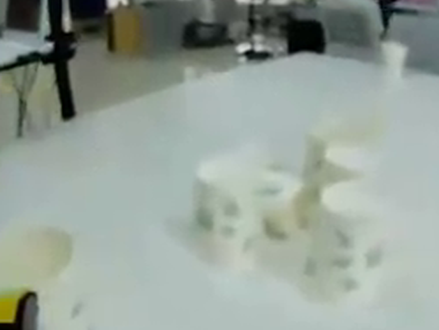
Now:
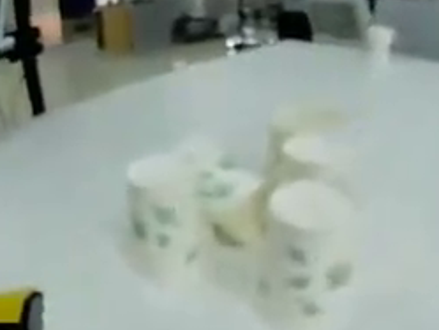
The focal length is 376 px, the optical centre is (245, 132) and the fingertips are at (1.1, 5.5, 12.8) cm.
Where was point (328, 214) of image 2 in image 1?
[369, 209]
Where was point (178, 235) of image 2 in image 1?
[239, 227]
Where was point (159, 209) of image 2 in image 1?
[226, 203]
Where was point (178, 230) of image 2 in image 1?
[239, 222]
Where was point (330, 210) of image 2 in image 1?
[374, 202]
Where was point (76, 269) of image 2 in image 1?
[144, 257]
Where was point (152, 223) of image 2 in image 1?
[219, 216]
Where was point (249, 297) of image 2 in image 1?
[296, 280]
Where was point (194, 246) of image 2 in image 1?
[250, 237]
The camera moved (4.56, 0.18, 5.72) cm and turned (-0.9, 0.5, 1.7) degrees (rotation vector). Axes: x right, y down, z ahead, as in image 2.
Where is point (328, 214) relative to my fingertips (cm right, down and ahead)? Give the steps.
In image 1: (369, 209)
Lens distortion: too large to triangulate
Depth ≈ 21.2 cm
Right of the camera ≈ 4.8 cm
Down from the camera ≈ 4.8 cm
Offset = (right, down, depth) − fingertips = (4.8, 4.8, 21.2) − (1.1, 5.5, 12.8) = (3.7, -0.7, 8.4) cm
Is that point where the fingertips would close? no
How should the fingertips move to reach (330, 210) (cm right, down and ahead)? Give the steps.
In image 1: (374, 202)
Lens distortion: too large to triangulate
Depth ≈ 21.7 cm
Right of the camera ≈ 5.1 cm
Down from the camera ≈ 4.7 cm
Offset = (right, down, depth) − fingertips = (5.1, 4.7, 21.7) − (1.1, 5.5, 12.8) = (4.0, -0.8, 8.9) cm
Is that point where the fingertips would close? no
